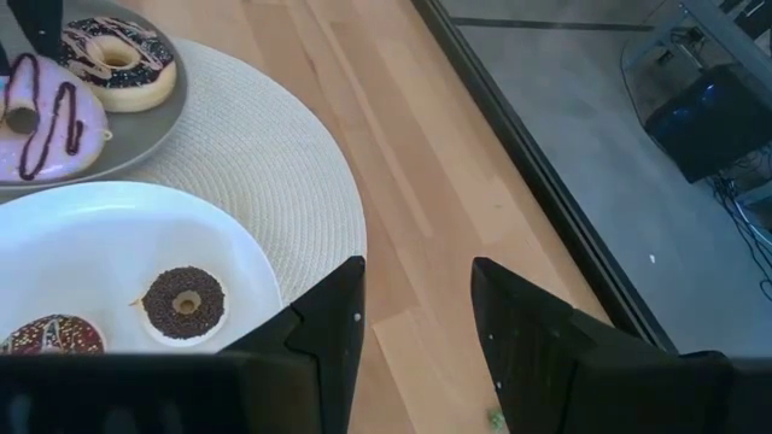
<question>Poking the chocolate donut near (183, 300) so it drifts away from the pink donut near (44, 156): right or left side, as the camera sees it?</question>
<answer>Left.</answer>
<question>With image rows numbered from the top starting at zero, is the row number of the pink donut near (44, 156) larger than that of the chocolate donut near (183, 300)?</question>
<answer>No.</answer>
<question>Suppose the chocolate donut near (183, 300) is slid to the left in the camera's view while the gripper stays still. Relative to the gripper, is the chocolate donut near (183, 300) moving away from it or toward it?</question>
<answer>Away from it.</answer>
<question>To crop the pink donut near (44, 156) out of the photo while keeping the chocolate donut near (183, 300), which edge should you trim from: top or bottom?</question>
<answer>Top.</answer>
